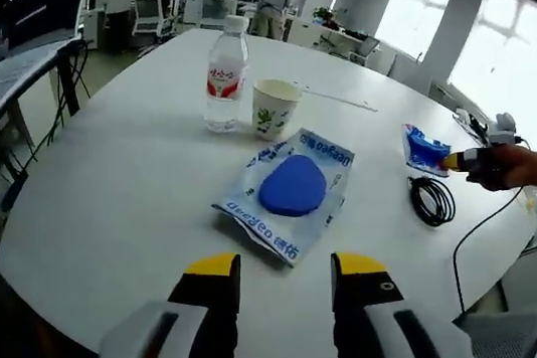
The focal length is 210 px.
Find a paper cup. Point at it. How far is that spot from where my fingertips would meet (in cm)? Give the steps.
Where the fingertips would meet: at (282, 244), depth: about 12.4 cm
Paper cup: at (276, 98), depth: about 28.0 cm
Forward = object depth - fingertip depth = 28.0 - 12.4 = 15.6 cm
Right of the fingertips: about -1.1 cm
Down from the fingertips: about -13.8 cm
Total distance = sqrt(forward^2 + right^2 + down^2) = sqrt(15.6^2 + (-1.1)^2 + (-13.8)^2) = 20.9 cm
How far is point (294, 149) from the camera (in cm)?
32.4
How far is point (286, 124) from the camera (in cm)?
32.5
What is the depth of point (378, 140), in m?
0.45
